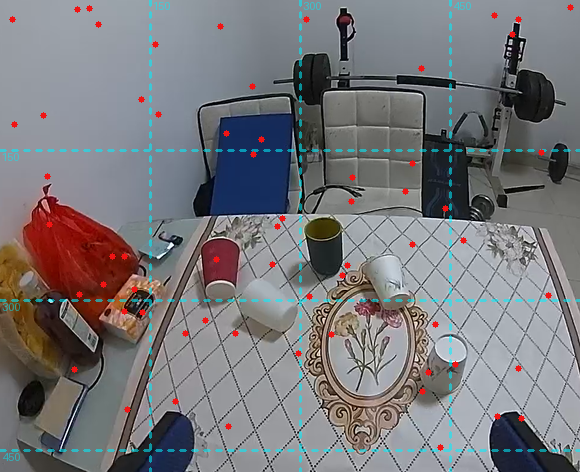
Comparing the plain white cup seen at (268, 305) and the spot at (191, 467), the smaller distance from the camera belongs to the spot at (191, 467).
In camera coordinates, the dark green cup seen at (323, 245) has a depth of 0.729 m.
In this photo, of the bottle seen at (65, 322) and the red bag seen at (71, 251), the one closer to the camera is the bottle.
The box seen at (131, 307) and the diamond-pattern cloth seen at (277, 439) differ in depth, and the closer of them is the diamond-pattern cloth.
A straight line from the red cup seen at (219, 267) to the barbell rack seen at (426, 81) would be 1.805 m long.
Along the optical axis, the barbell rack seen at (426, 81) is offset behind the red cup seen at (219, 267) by 1.181 m.
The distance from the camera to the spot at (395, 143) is 1.434 m.
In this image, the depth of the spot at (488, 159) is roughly 2.312 m.
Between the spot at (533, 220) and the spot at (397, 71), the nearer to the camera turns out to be the spot at (533, 220).
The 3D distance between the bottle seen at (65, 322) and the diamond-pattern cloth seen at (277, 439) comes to 0.472 m.
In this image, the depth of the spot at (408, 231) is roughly 0.848 m.
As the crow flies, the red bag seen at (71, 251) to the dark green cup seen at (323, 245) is 0.564 m.
